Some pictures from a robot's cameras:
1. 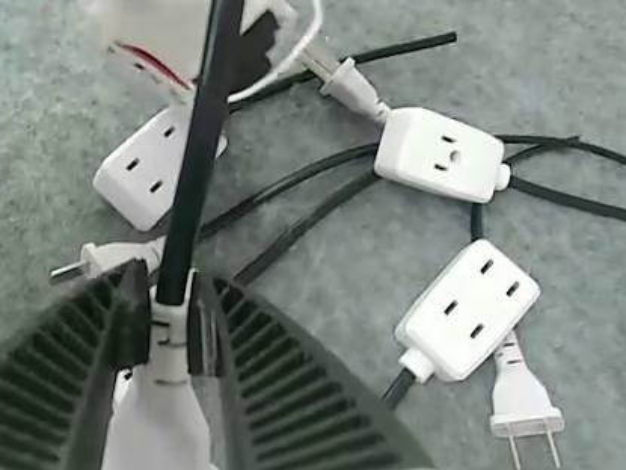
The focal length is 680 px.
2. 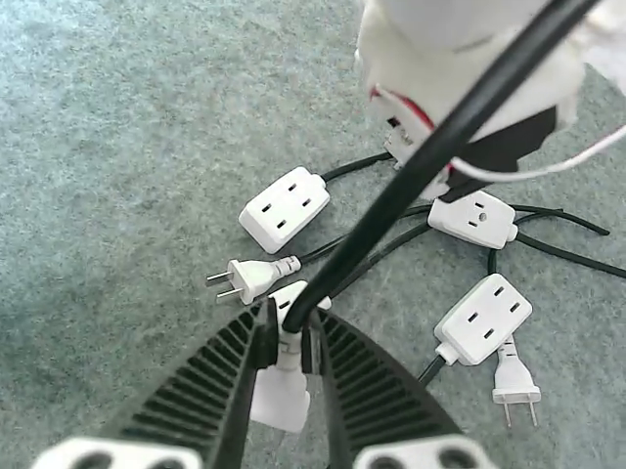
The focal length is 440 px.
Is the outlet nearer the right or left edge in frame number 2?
right
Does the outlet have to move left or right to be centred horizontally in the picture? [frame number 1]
right
